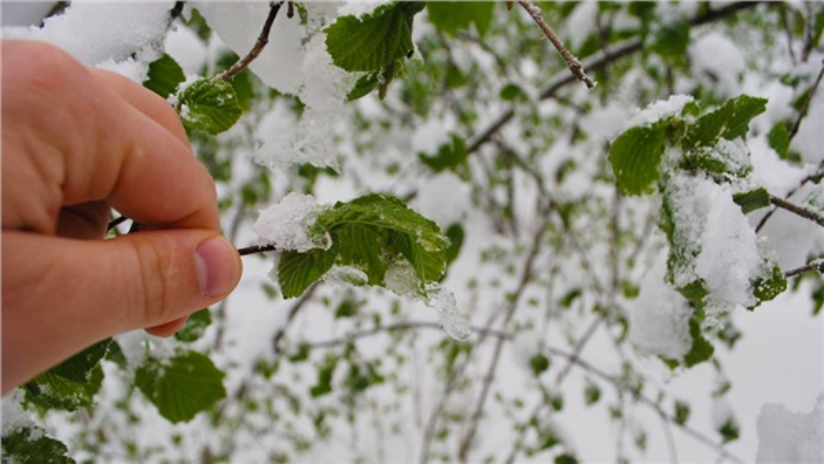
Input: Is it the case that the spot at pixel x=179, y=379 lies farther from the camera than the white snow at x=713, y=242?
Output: yes
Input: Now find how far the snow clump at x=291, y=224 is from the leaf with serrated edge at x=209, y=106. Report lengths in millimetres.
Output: Straight line: 45 millimetres.
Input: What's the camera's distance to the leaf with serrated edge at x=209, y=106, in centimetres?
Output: The leaf with serrated edge at x=209, y=106 sits about 23.8 centimetres away.
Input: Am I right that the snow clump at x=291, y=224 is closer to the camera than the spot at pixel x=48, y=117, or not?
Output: no
